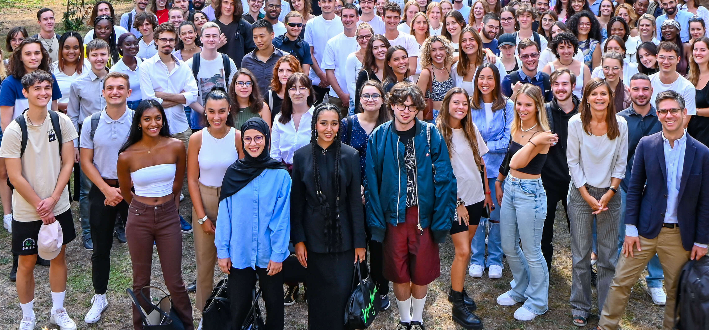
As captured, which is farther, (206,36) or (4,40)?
(4,40)

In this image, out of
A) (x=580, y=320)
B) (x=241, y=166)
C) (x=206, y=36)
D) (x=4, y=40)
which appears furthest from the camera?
(x=4, y=40)

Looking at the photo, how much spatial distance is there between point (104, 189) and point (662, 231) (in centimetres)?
389

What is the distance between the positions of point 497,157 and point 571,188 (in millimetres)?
700

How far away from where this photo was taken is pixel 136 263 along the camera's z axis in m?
4.98

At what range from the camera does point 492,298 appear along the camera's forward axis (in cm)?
596

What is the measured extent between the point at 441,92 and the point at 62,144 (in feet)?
10.8

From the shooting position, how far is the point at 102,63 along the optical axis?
652 cm

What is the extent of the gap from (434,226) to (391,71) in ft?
6.64

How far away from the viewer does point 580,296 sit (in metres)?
5.54

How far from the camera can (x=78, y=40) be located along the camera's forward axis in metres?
6.69

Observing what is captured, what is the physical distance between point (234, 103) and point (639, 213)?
317cm

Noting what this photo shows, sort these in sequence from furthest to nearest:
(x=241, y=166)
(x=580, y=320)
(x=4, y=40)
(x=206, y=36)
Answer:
(x=4, y=40) → (x=206, y=36) → (x=580, y=320) → (x=241, y=166)

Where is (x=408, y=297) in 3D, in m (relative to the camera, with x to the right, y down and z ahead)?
(0.39, 0.94, 5.21)

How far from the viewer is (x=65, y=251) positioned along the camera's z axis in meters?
5.33

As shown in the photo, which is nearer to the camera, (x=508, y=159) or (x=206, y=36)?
(x=508, y=159)

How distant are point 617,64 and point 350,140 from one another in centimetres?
262

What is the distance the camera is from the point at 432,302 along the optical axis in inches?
232

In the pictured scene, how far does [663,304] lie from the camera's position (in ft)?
19.1

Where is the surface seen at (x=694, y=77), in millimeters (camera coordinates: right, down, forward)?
(3160, -818, 6981)

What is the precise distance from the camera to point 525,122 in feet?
18.4

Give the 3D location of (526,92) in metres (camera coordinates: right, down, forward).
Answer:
(1.28, -0.54, 5.49)

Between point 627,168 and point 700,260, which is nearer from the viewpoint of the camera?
point 700,260
